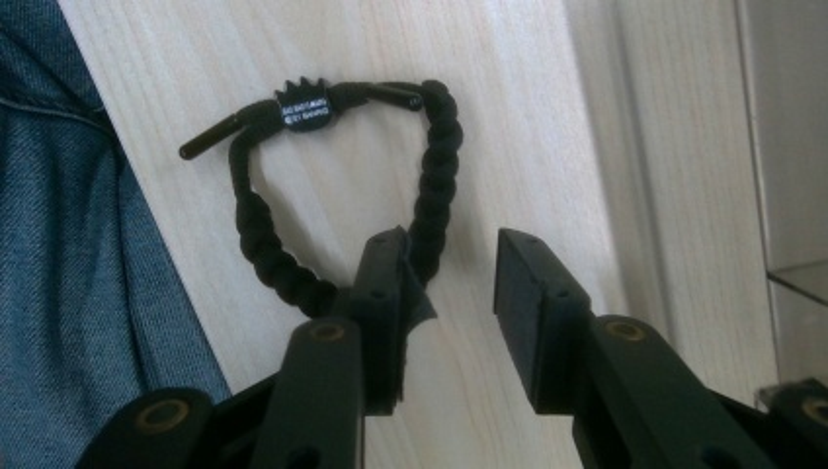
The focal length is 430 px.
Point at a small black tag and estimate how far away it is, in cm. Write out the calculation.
Position in the image: (303, 100)
Opposite edges: (282, 110), (328, 98)
Apparent size = √((328 - 282)² + (110 - 98)²) = 48 px
True size ≈ 1.3 cm
Distance = focal length × true size / apparent size = 430 × 1.3 / 48 = 11.6 cm
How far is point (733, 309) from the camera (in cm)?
13.0
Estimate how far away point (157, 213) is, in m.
0.128
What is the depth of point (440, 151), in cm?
11.6
